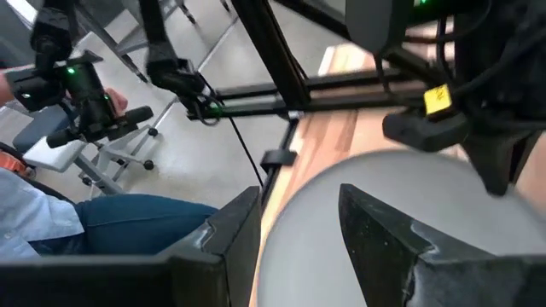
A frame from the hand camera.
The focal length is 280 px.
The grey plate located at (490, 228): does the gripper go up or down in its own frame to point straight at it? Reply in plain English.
To aim directly at the grey plate located at (490, 228), the end effector must shift, in its own frame, down.
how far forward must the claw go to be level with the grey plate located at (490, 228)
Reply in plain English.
Along the tool axis, the grey plate located at (490, 228) sits beyond the tool tip by 11.2 cm.
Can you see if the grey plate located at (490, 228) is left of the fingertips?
No
